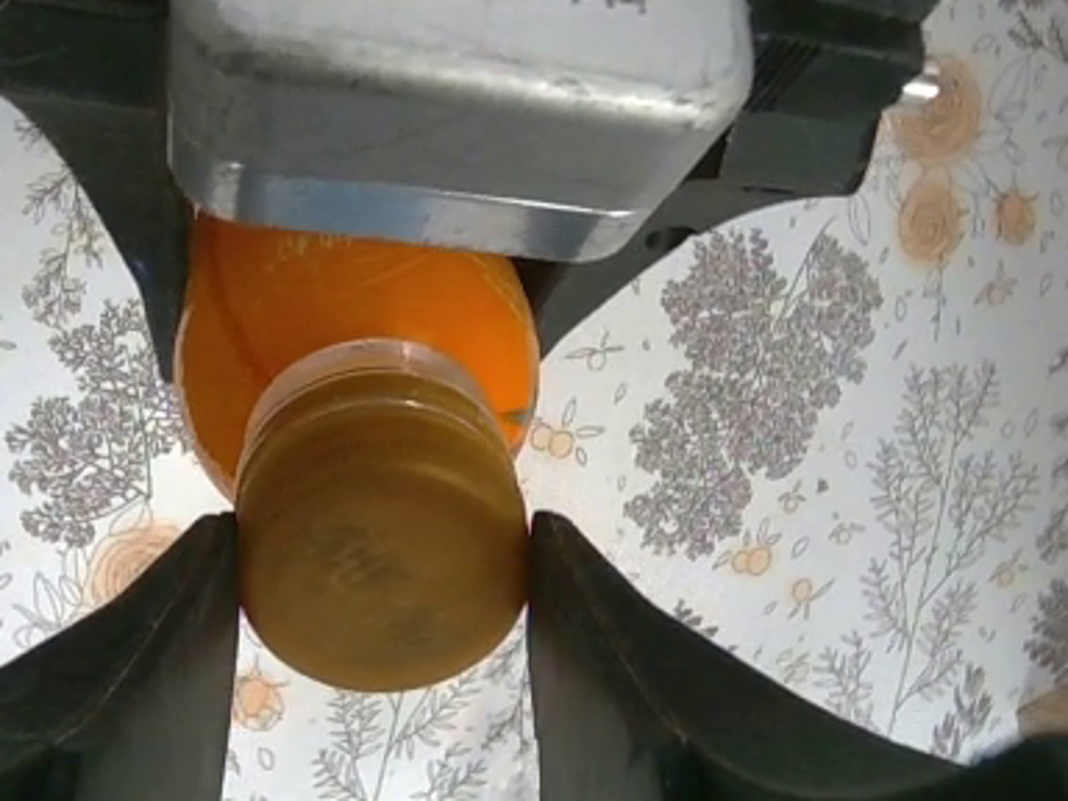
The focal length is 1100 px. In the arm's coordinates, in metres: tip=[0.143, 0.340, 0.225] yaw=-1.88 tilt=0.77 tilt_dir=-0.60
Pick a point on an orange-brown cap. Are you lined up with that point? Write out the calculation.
Orange-brown cap: pixel (376, 554)
Going straight down, the gripper lands at: (385, 539)
Error right in the picture ≈ -0.003 m
Error up in the picture ≈ 0.001 m
Picture right, in the arm's axes = (cos(yaw), sin(yaw)) = (cos(-1.88), sin(-1.88)) = (-0.304, -0.953)
Picture up, in the arm's axes = (-sin(yaw), cos(yaw)) = (0.953, -0.304)
Move = error right × picture right + error up × picture up = -0.003 × (-0.304, -0.953) + 0.001 × (0.953, -0.304) = (0.002, 0.003) m
Goal = tip + move = (0.143, 0.340) + (0.002, 0.003) = (0.145, 0.343) m
Distance to move = √(0.002² + 0.003²) = 0.004 m
Lined up (within 0.02 m)? 0.004 < 0.02, so yes
